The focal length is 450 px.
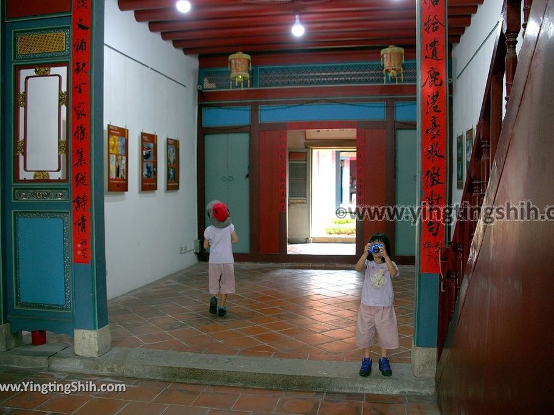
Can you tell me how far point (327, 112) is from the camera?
26.6 feet

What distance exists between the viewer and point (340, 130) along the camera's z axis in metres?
10.4

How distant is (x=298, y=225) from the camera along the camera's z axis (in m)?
11.6

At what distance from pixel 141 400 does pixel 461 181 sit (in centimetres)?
519

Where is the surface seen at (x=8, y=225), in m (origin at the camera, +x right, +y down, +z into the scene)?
(-2.28, 0.15, 3.86)

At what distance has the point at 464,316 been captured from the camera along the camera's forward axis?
236 centimetres

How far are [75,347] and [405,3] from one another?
5524mm

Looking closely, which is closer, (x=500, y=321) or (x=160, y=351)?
(x=500, y=321)

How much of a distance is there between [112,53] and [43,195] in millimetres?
2570

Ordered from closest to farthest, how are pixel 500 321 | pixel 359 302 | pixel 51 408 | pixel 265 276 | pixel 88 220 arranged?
1. pixel 500 321
2. pixel 51 408
3. pixel 88 220
4. pixel 359 302
5. pixel 265 276

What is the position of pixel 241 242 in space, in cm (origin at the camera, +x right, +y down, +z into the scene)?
(-66, 65, 847)

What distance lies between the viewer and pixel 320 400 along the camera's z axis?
309 centimetres

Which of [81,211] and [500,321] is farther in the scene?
[81,211]

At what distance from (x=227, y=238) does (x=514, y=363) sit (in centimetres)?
349

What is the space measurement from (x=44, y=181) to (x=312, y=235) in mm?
8961

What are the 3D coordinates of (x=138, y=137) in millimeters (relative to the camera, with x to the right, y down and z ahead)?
(-1906, -966, 6255)

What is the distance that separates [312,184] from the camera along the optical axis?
12.1 meters

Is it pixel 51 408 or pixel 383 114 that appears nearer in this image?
pixel 51 408

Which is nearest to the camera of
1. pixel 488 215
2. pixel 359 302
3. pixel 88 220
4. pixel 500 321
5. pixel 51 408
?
pixel 500 321

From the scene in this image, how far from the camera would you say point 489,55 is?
5.31m

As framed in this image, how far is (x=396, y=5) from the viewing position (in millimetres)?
5967

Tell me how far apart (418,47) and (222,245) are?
267 centimetres

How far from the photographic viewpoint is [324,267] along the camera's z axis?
8016 mm
